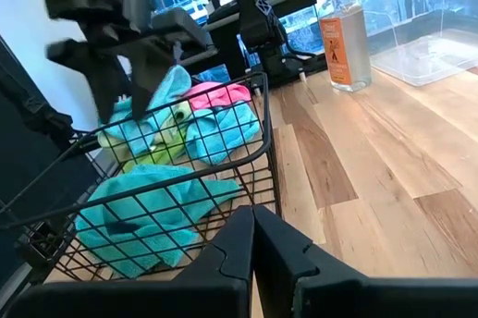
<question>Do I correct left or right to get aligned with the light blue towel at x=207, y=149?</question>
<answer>left</answer>
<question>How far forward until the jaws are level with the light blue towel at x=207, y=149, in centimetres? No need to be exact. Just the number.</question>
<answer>38</answer>
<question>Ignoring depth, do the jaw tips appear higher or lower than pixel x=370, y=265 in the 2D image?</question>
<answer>higher</answer>
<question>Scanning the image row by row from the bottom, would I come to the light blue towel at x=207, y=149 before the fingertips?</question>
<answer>no</answer>
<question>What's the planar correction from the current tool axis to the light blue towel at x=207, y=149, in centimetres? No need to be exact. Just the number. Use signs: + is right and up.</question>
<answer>-4, -9</answer>
